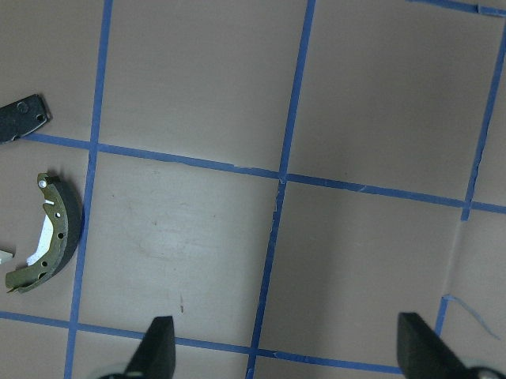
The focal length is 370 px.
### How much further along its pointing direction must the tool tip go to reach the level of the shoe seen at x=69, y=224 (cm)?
28.4 cm

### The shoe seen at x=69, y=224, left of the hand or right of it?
left

